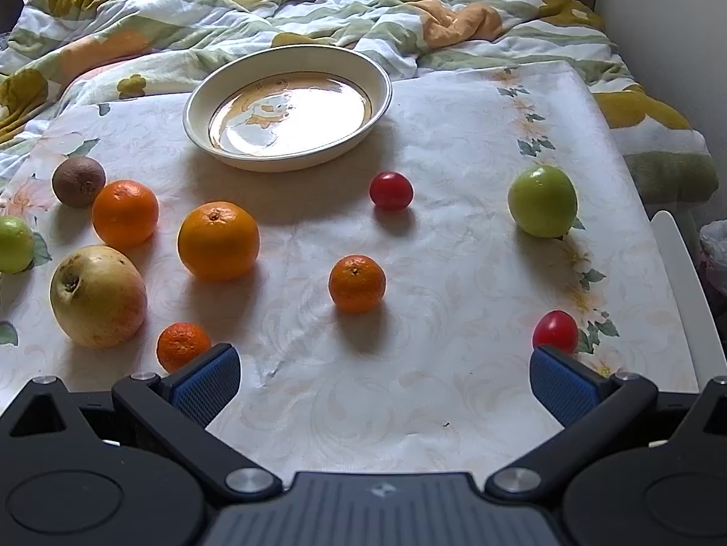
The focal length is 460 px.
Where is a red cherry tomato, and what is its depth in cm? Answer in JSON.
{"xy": [391, 190], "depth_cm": 34.1}
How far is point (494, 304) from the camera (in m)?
0.301
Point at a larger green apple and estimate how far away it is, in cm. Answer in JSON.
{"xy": [541, 200], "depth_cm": 30.8}
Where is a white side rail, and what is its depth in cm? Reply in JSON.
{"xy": [680, 281], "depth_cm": 28.0}
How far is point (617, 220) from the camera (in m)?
0.339
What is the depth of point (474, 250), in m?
0.331
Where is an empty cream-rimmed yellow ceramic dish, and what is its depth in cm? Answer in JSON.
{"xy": [288, 108], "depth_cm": 43.2}
